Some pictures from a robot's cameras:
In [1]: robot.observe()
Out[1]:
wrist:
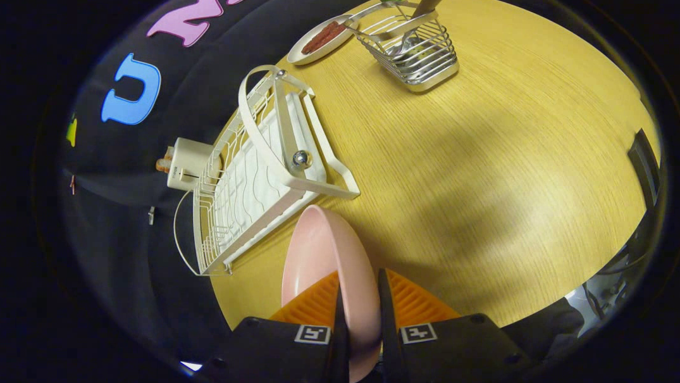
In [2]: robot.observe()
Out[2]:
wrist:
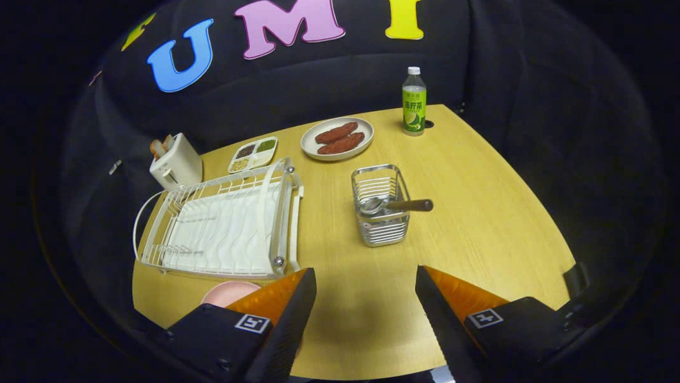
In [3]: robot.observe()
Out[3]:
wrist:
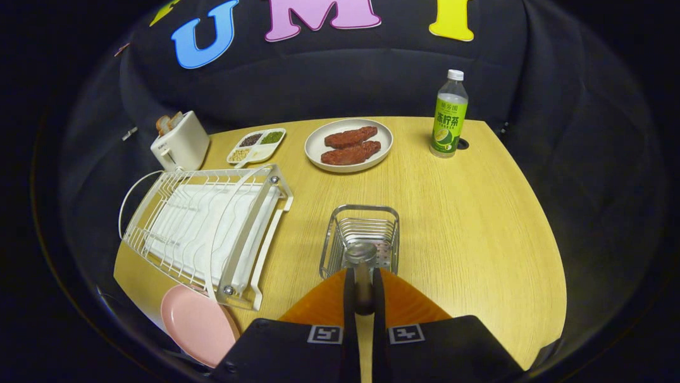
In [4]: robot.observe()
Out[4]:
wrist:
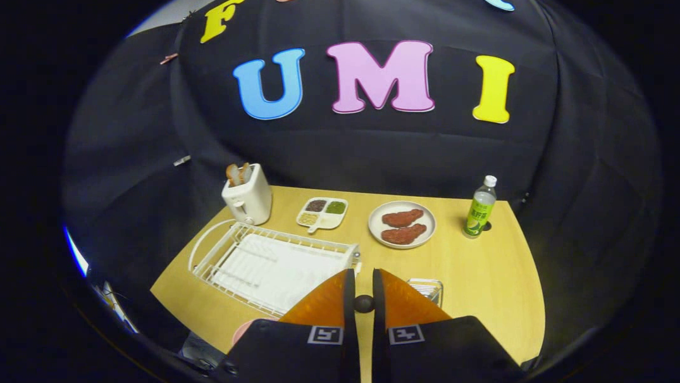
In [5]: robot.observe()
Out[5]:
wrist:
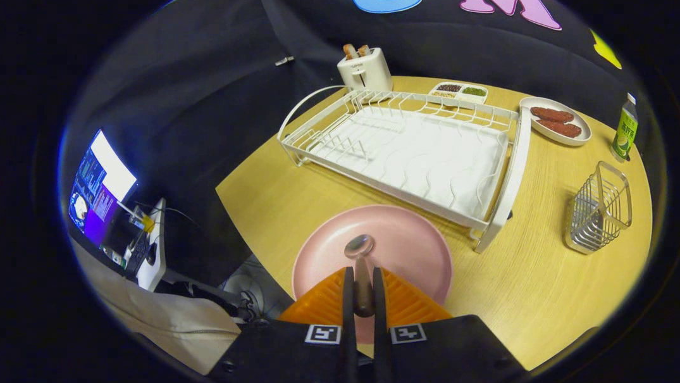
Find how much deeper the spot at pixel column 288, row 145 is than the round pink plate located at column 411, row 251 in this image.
0.165 m.
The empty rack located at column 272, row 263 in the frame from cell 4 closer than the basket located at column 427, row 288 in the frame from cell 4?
Nope.
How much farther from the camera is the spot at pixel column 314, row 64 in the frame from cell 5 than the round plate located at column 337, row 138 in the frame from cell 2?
0.298 m.
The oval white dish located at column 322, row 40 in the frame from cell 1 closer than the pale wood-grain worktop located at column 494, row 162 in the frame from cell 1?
Nope.
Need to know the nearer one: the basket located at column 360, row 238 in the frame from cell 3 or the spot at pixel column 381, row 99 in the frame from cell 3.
The basket located at column 360, row 238 in the frame from cell 3.
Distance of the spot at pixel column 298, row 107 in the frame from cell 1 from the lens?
0.292 m.
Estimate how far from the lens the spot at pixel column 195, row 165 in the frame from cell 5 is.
0.835 m.
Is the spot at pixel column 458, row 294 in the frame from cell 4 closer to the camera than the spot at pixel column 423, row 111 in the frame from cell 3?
Yep.
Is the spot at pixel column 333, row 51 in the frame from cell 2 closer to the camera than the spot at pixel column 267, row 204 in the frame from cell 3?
Nope.
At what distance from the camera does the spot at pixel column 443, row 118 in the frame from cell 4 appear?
0.607 m.
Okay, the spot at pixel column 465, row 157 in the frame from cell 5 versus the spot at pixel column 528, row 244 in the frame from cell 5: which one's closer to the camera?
The spot at pixel column 528, row 244 in the frame from cell 5.
